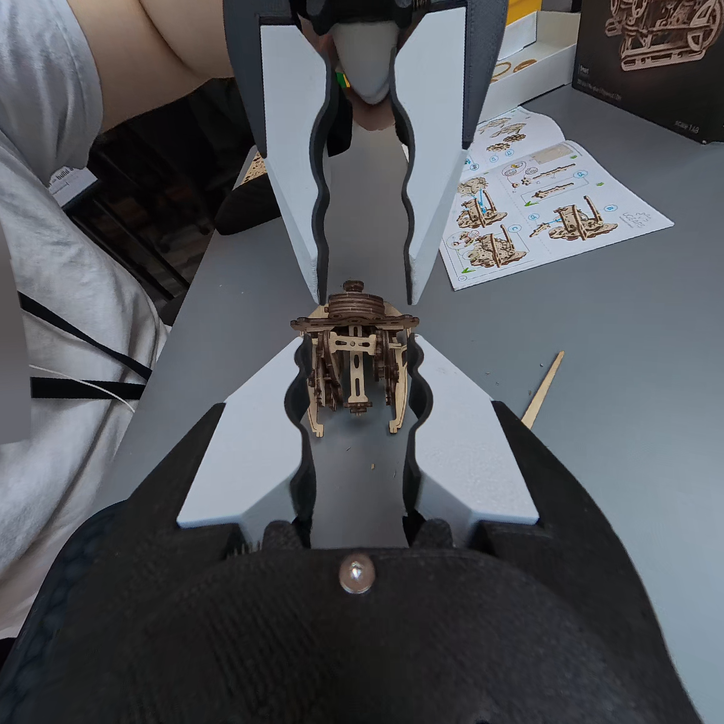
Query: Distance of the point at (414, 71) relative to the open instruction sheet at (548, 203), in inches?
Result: 7.7 inches
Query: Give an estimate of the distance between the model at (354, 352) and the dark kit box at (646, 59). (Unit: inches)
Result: 13.6 inches
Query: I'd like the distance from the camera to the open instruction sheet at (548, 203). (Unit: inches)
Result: 9.8 inches
